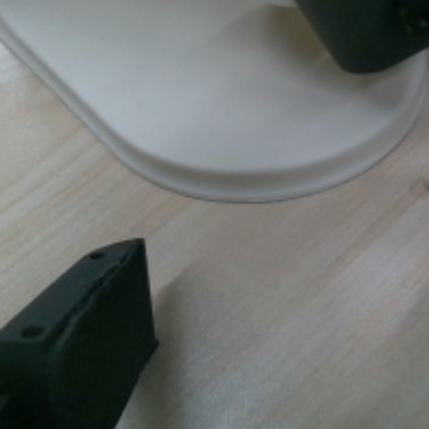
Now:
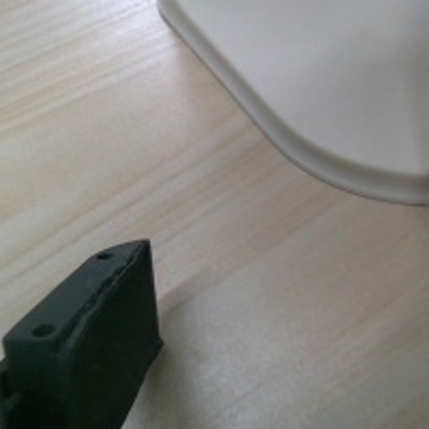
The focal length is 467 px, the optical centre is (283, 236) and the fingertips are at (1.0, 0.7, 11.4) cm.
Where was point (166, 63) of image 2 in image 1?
[7, 84]
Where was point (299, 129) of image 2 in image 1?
[142, 146]
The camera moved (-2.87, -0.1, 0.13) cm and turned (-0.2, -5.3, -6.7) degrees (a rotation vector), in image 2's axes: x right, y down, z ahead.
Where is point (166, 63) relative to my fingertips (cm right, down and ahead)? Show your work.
In image 1: (7, 84)
Lens distortion: small
With the camera's turn undone = (7, 84) rotated by (0.2, 5.3, 6.7) degrees = (80, 62)
Disparity in x = 80 - 166 = -86 px
Pixels from centre = 80 - 283 = -203 px
Depth = (focal length * move right - pixels from centre * move ahead) / disparity = (467 * (-2.87) - (-203) * 0.13) / (-86) = (-1340.29 - (-26.39)) / (-86) = -1313.9 / (-86) = 15.3 cm
Right of the camera = (x - centre x) * depth / focal length = (166 - 283) * 15.3 / 467 = -3.8 cm
Down from the camera = (y - centre y) * depth / focal length = (63 - 236) * 15.3 / 467 = -5.7 cm
From the fingertips = (right, down, depth) - fingertips = (-3.8, -5.7, 15.3) - (1.0, 0.7, 11.4) = (-4.8, -6.4, 3.9) cm
Between the fingers? no
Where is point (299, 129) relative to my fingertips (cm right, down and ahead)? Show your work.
In image 1: (142, 146)
Lens distortion: small
With the camera's turn undone = (142, 146) rotated by (0.2, 5.3, 6.7) degrees = (199, 133)
Disparity in x = 199 - 299 = -100 px
Pixels from centre = 199 - 283 = -84 px
Depth = (focal length * move right - pixels from centre * move ahead) / disparity = (467 * (-2.87) - (-84) * 0.13) / (-100) = (-1340.29 - (-10.92)) / (-100) = -1329.37 / (-100) = 13.3 cm
Right of the camera = (x - centre x) * depth / focal length = (299 - 283) * 13.3 / 467 = 0.5 cm
Down from the camera = (y - centre y) * depth / focal length = (129 - 236) * 13.3 / 467 = -3.0 cm
From the fingertips = (right, down, depth) - fingertips = (0.5, -3.0, 13.3) - (1.0, 0.7, 11.4) = (-0.5, -3.7, 1.9) cm
Between the fingers? no
